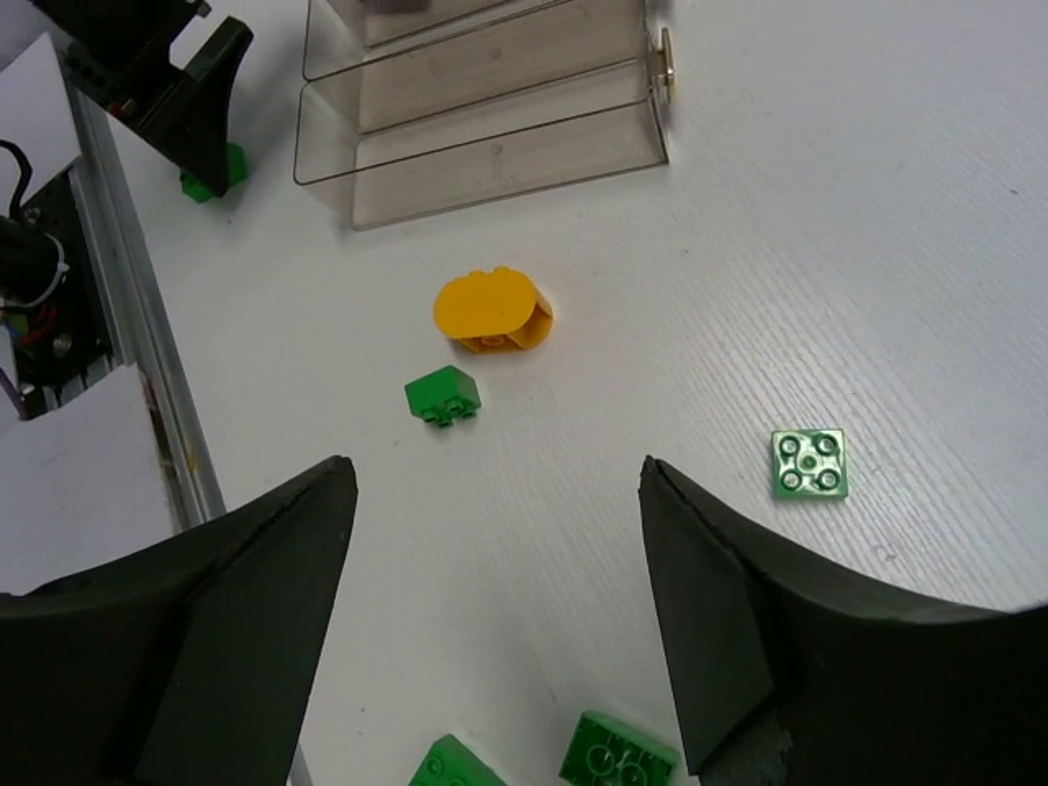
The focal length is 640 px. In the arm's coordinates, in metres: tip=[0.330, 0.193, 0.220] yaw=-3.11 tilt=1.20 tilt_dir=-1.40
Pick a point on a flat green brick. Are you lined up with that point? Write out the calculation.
Flat green brick: pixel (811, 464)
Going straight down, the gripper lands at: (641, 540)
Gap right in the image ≈ 0.084 m
Gap up in the image ≈ 0.032 m
Image right, in the arm's axes = (cos(yaw), sin(yaw)) = (cos(-3.11), sin(-3.11)) = (-1.000, -0.032)
Image up, in the arm's axes = (-sin(yaw), cos(yaw)) = (0.032, -1.000)
Move = gap right × image right + gap up × image up = 0.084 × (-1.000, -0.032) + 0.032 × (0.032, -1.000) = (-0.083, -0.035) m
Target = tip + move = (0.330, 0.193) + (-0.083, -0.035) = (0.247, 0.158) m
Length of the move = √((-0.083)² + (-0.035)²) = 0.090 m
Lined up (within 0.02 m)? 0.090 ≥ 0.02, so no
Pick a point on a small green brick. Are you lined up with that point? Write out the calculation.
Small green brick: pixel (442, 395)
Going straight down, the gripper lands at: (641, 540)
Gap right in the image ≈ -0.104 m
Gap up in the image ≈ 0.079 m
Image right, in the arm's axes = (cos(yaw), sin(yaw)) = (cos(-3.11), sin(-3.11)) = (-1.000, -0.032)
Image up, in the arm's axes = (-sin(yaw), cos(yaw)) = (0.032, -1.000)
Move = gap right × image right + gap up × image up = -0.104 × (-1.000, -0.032) + 0.079 × (0.032, -1.000) = (0.107, -0.076) m
Target = tip + move = (0.330, 0.193) + (0.107, -0.076) = (0.437, 0.117) m
Length of the move = √(0.107² + (-0.076)²) = 0.131 m
Lined up (within 0.02 m)? 0.131 ≥ 0.02, so no
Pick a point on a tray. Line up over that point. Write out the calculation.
Tray: pixel (475, 99)
Going straight down, the gripper lands at: (641, 540)
Gap right in the image ≈ -0.101 m
Gap up in the image ≈ 0.300 m
Image right, in the arm's axes = (cos(yaw), sin(yaw)) = (cos(-3.11), sin(-3.11)) = (-1.000, -0.032)
Image up, in the arm's axes = (-sin(yaw), cos(yaw)) = (0.032, -1.000)
Move = gap right × image right + gap up × image up = -0.101 × (-1.000, -0.032) + 0.300 × (0.032, -1.000) = (0.111, -0.297) m
Target = tip + move = (0.330, 0.193) + (0.111, -0.297) = (0.441, -0.104) m
Length of the move = √(0.111² + (-0.297)²) = 0.317 m
Already lined up (within 0.02 m)? 0.317 ≥ 0.02, so no
